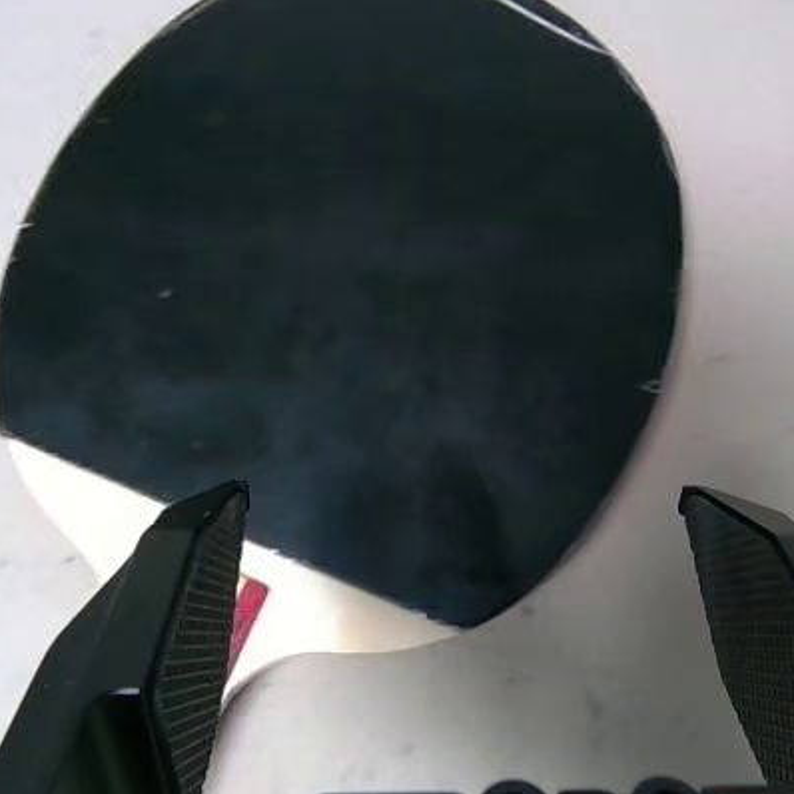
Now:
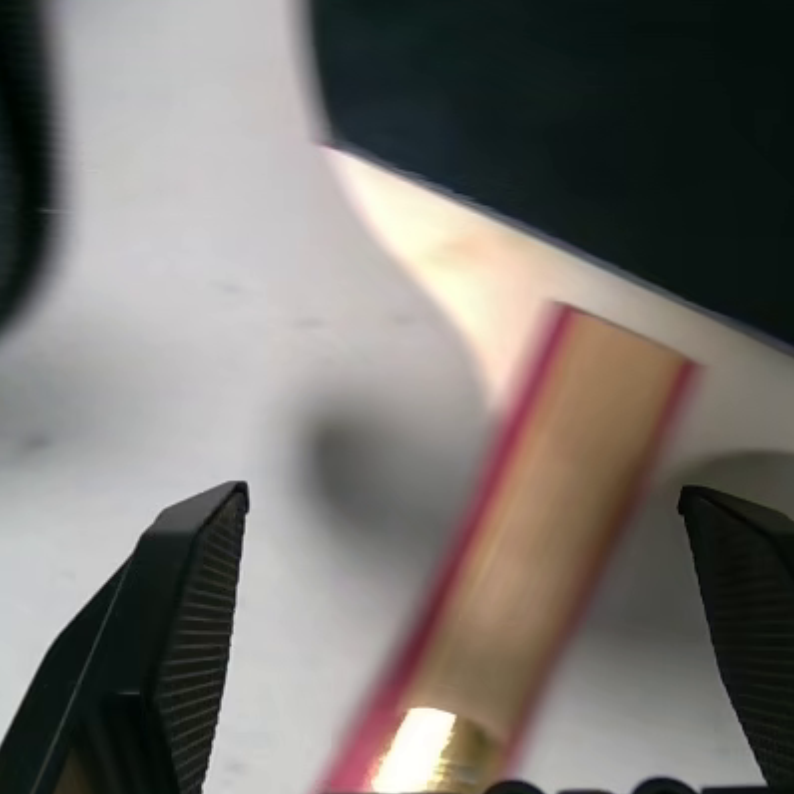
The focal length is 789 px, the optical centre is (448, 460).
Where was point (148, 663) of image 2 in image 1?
on the gripper
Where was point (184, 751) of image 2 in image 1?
on the gripper
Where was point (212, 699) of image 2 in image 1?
on the gripper
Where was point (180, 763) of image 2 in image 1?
on the gripper
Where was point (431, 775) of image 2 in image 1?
out of view
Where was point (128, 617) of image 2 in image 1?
on the gripper
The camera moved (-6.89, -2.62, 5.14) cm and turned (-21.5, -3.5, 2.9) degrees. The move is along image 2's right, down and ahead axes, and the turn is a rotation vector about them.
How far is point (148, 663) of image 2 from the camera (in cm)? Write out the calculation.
Match in image 1: it moves with the camera, so can't triangulate
Depth ≈ 8.2 cm
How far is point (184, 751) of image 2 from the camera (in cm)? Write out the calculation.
Match in image 1: it moves with the camera, so can't triangulate
Depth ≈ 8.8 cm
